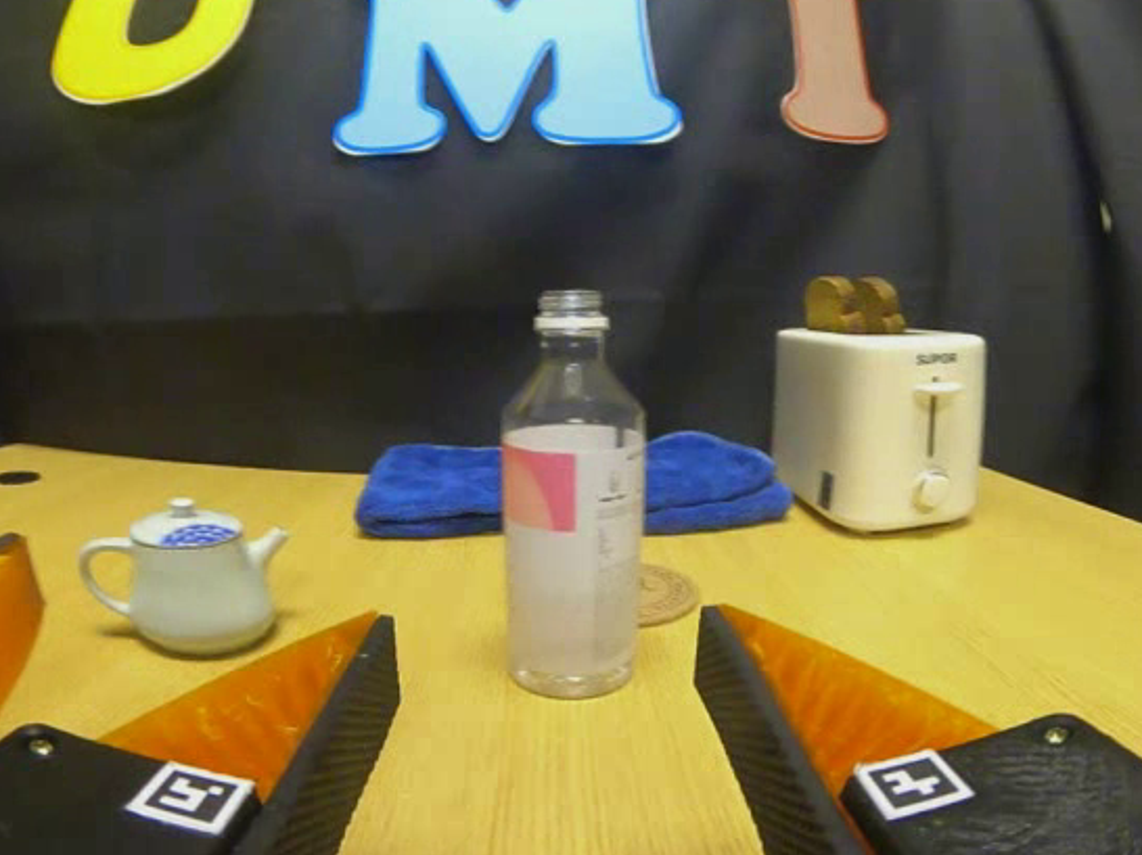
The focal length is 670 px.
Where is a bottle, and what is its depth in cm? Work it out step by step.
Location: (574, 417)
Edge pixels: (503, 494), (643, 494)
Size in the image = 643 - 503 = 140 px
True size ~ 5.6 cm
Distance from the camera = focal length * true size / size in the image = 670 * 5.6 / 140 = 26.8 cm
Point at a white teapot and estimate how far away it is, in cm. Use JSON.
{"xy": [201, 573], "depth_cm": 28.1}
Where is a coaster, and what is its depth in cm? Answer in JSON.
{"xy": [666, 588], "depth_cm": 37.6}
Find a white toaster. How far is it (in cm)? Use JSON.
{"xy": [879, 396], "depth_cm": 43.2}
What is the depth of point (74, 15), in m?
0.62
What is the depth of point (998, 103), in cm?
67.3
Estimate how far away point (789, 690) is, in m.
0.10
